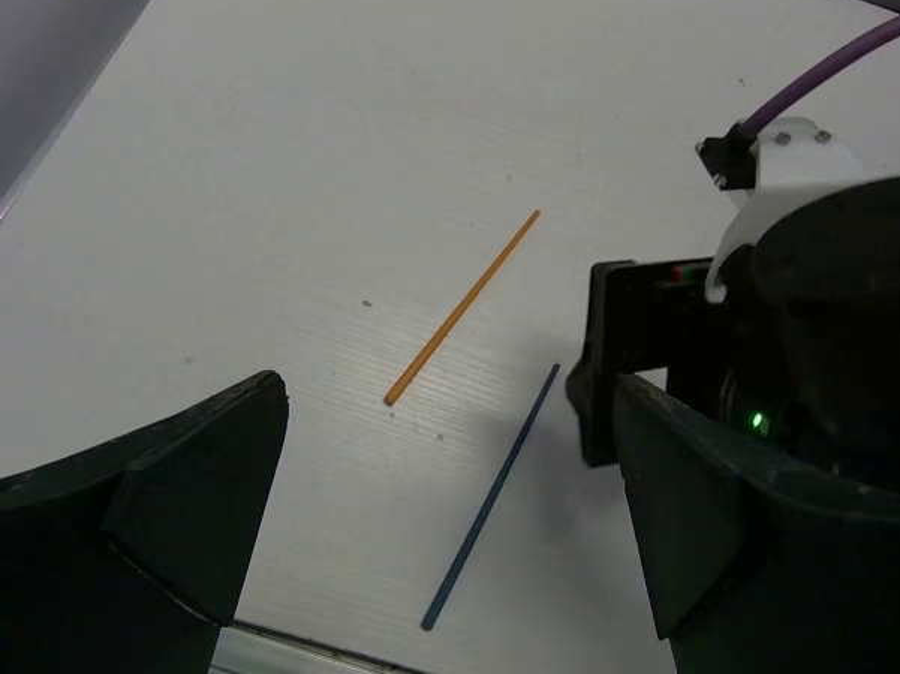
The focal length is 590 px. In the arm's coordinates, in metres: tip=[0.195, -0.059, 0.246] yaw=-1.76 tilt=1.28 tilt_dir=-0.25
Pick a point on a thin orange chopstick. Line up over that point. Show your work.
Thin orange chopstick: pixel (461, 309)
Spot straight below the gripper: (390, 490)
Offset right in the picture: about 0.043 m
Offset up in the picture: about 0.124 m
Picture right, in the arm's axes = (cos(yaw), sin(yaw)) = (cos(-1.76), sin(-1.76)) = (-0.188, -0.982)
Picture up, in the arm's axes = (-sin(yaw), cos(yaw)) = (0.982, -0.188)
Move = offset right * picture right + offset up * picture up = 0.043 * (-0.188, -0.982) + 0.124 * (0.982, -0.188) = (0.114, -0.066) m
Target = tip + move = (0.195, -0.059) + (0.114, -0.066) = (0.309, -0.125) m
Distance to move = sqrt(0.114^2 + (-0.066)^2) = 0.132 m
Lined up before the move (within 0.02 m)? 0.132 >= 0.02, so no
